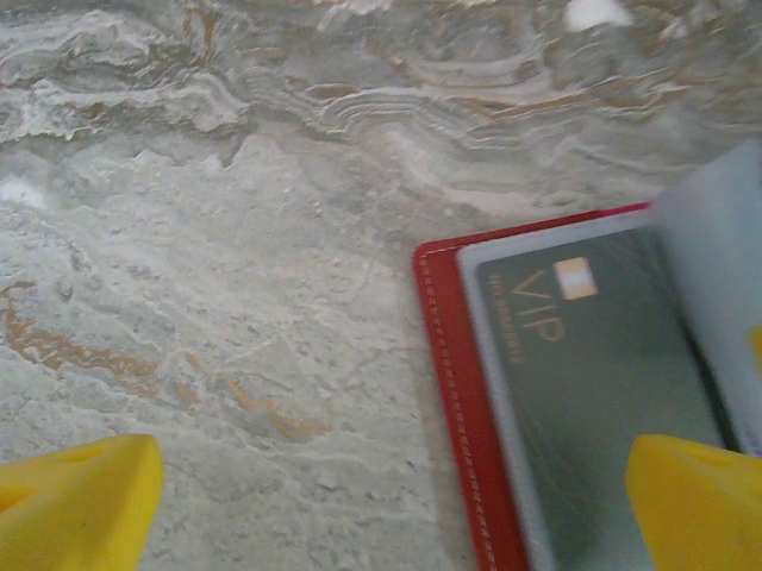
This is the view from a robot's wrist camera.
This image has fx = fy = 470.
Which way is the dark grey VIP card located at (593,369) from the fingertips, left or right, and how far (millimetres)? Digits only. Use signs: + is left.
-53
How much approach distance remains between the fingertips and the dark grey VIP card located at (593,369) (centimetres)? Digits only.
3.3
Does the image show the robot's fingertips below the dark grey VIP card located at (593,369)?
yes
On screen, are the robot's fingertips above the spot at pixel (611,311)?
no
